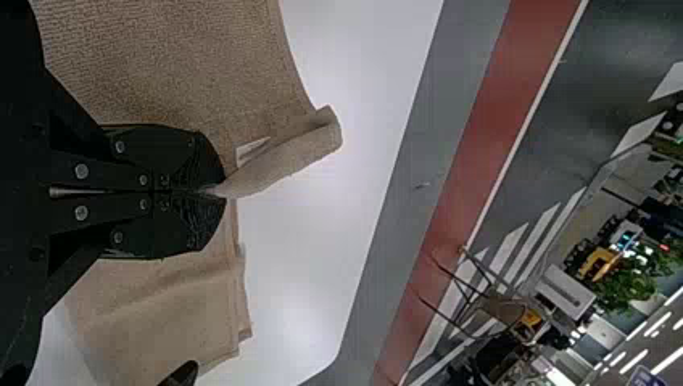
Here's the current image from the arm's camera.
From the viewpoint of this photo, point (459, 298) is 15 ft away.
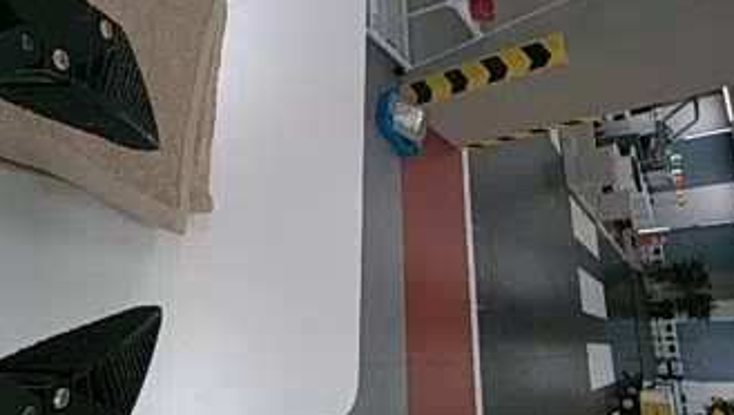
From the viewpoint of this photo, point (590, 393) is 20 ft away.
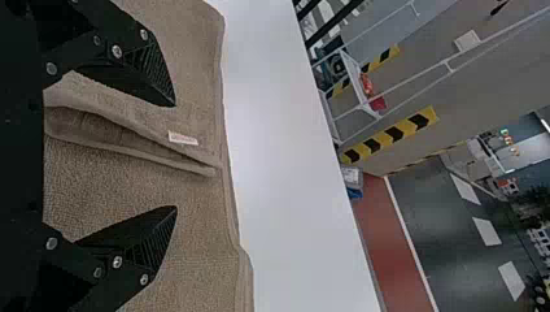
From the viewpoint of this photo, point (448, 35) is 6 ft away.
